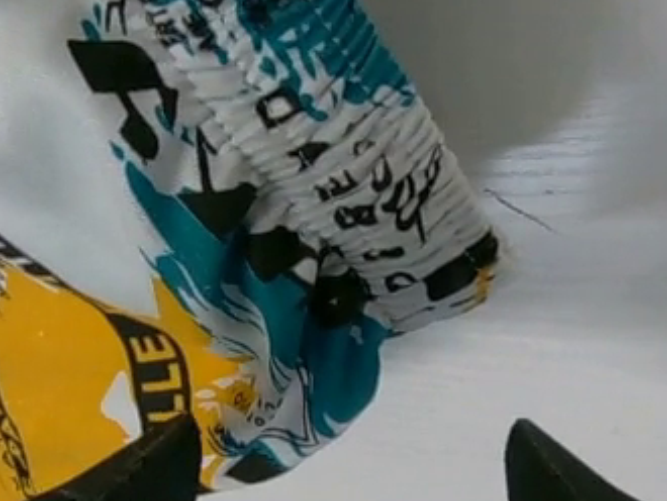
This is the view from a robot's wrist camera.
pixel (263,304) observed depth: 5.5 inches.
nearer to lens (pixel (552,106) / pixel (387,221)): Pixel (387,221).
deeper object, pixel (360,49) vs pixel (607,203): Pixel (607,203).
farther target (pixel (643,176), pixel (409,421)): Pixel (409,421).
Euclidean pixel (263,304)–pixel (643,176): 3.2 inches.
